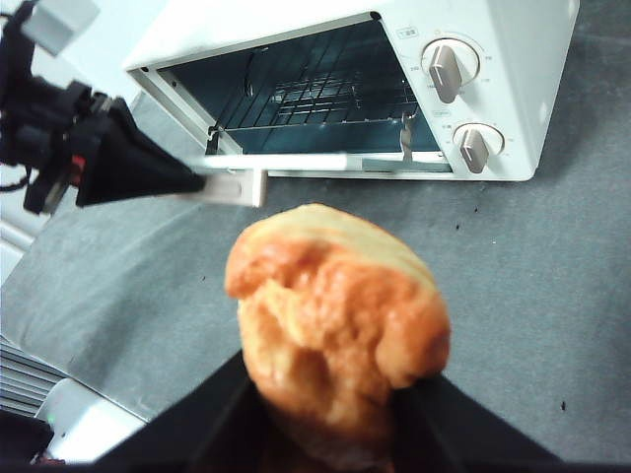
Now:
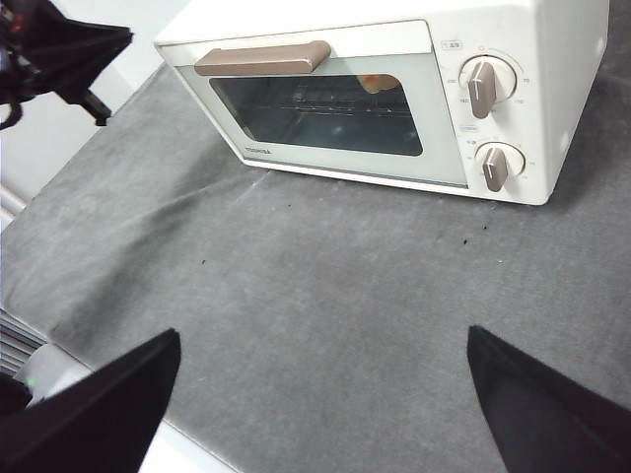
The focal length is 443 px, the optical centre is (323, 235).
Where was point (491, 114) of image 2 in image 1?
[460, 97]
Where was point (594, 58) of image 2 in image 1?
[566, 21]
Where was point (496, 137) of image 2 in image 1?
[470, 118]
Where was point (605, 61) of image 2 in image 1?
[581, 22]
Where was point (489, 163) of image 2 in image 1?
[466, 146]
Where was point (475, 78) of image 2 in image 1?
[435, 63]
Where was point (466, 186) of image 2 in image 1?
[451, 171]
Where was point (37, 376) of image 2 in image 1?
[58, 413]
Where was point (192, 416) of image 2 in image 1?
hidden
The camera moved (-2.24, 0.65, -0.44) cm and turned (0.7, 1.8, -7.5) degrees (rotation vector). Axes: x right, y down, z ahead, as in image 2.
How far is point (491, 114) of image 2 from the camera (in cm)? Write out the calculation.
Match in image 1: (460, 97)
Lens distortion: small
Without the rotation = (460, 97) rotated by (-0.7, -1.8, 7.5) degrees = (461, 122)
Shift in x = 461 - 491 = -30 px
Pixels from centre = 461 - 323 = 138 px
Depth = (focal length * move right - pixels from centre * move ahead) / shift = (443 * (-2.24) - 138 * (-0.44)) / (-30) = (-992.32 - (-60.72)) / (-30) = -931.6 / (-30) = 31.1 cm
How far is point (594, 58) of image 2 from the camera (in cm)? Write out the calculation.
Match in image 1: (566, 21)
Lens distortion: small
Without the rotation = (566, 21) rotated by (-0.7, -1.8, 7.5) degrees = (572, 63)
Shift in x = 572 - 594 = -22 px
Pixels from centre = 572 - 323 = 249 px
Depth = (focal length * move right - pixels from centre * move ahead) / shift = (443 * (-2.24) - 249 * (-0.44)) / (-22) = (-992.32 - (-109.56)) / (-22) = -882.76 / (-22) = 40.1 cm
